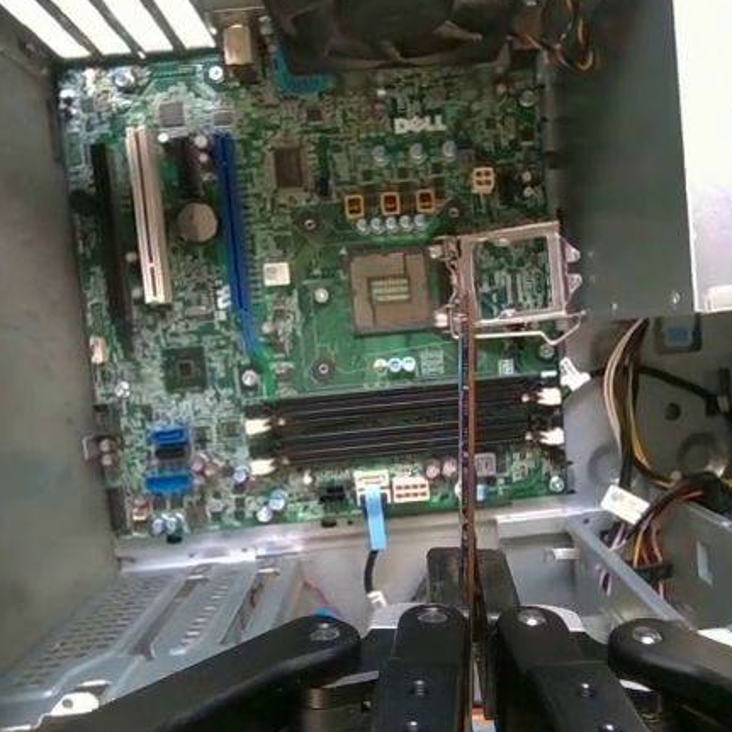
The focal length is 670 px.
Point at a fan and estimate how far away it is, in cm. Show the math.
Position in the image: (337, 24)
Edge pixels: (275, 25), (510, 25)
Size in the image = 510 - 275 = 235 px
True size ~ 9.2 cm
Depth = focal length * true size / size in the image = 670 * 9.2 / 235 = 26.2 cm
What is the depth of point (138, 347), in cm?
34.7
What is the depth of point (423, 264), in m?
0.349
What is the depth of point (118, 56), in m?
0.335
